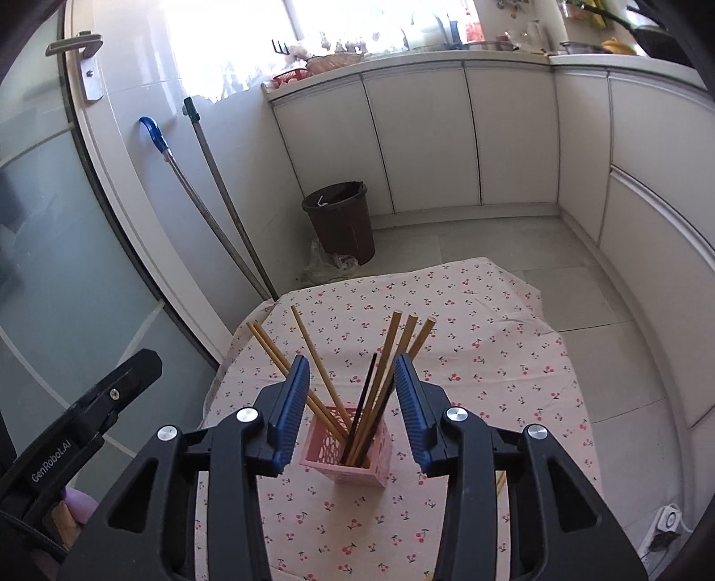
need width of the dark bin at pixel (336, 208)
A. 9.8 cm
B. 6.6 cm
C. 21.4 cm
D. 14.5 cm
C
